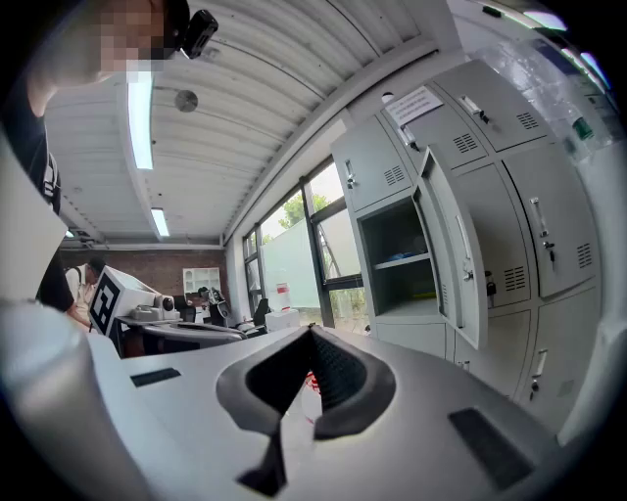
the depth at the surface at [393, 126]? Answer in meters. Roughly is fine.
0.46 m.

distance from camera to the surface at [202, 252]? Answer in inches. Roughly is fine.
140 in.

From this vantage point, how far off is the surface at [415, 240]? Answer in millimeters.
690 mm.

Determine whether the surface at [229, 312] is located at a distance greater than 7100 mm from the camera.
Nope.

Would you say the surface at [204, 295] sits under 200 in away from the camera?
Yep.

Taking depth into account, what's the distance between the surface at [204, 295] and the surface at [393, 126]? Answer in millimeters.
4173 mm.

